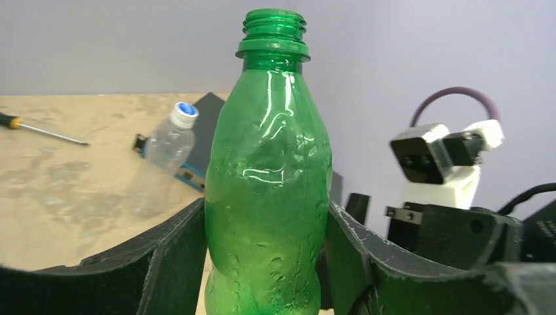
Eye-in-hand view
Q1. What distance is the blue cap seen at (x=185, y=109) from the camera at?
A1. 0.371 meters

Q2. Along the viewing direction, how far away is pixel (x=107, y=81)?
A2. 0.601 meters

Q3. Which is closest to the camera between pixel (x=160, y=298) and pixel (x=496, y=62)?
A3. pixel (x=160, y=298)

